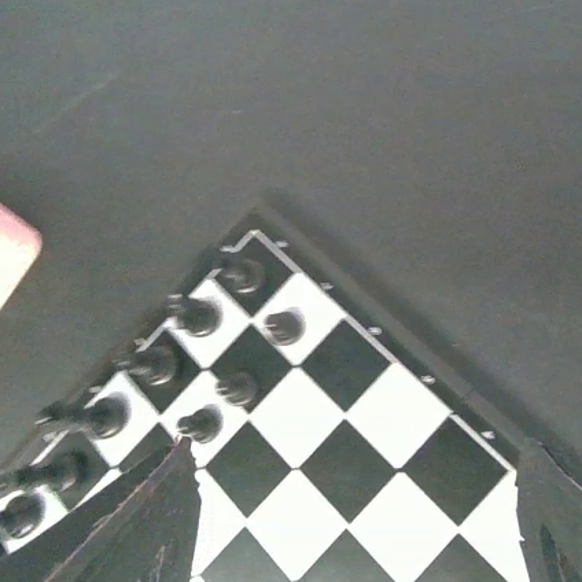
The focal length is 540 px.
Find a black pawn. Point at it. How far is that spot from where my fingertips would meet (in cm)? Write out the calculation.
Where the fingertips would meet: at (357, 471), depth ≈ 9.6 cm
Black pawn: at (196, 316), depth ≈ 24.6 cm
Forward = object depth - fingertip depth = 24.6 - 9.6 = 15.0 cm
Right of the fingertips ≈ -6.9 cm
Down from the fingertips ≈ -1.9 cm
Total distance = sqrt(forward^2 + right^2 + down^2) = sqrt(15.0^2 + (-6.9)^2 + (-1.9)^2) = 16.6 cm
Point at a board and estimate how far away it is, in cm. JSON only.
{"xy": [357, 489], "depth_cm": 22.5}
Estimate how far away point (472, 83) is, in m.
0.279
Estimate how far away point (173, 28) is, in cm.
33.2
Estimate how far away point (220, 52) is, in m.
0.319
